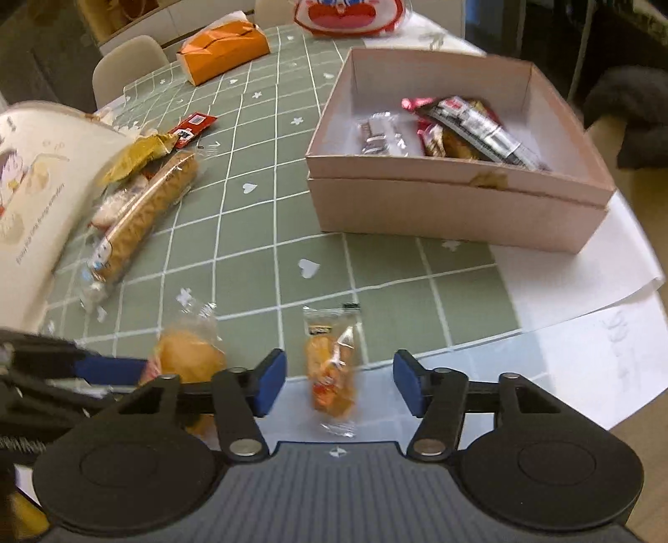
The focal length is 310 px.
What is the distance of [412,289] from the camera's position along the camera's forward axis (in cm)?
19.5

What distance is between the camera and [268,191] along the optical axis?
0.854ft

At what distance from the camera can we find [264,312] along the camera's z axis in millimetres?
204

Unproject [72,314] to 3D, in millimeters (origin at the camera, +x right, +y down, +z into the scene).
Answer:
(-278, 34, 235)

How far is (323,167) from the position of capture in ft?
0.570

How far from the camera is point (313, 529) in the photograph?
0.118 ft

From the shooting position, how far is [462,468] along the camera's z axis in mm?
47

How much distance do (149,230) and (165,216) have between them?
22 mm

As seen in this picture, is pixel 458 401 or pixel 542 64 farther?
pixel 542 64

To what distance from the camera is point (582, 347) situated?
156mm

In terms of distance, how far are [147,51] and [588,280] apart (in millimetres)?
1580

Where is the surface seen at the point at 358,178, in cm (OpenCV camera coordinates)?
(1.2, -6.1, 17.7)

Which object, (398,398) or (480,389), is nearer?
(480,389)

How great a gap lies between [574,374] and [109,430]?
0.226m

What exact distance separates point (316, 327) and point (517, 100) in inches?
12.54

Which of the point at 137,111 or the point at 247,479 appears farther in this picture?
the point at 137,111

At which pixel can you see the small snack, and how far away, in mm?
(332, 376), 159 mm

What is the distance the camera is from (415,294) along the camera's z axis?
0.193 meters
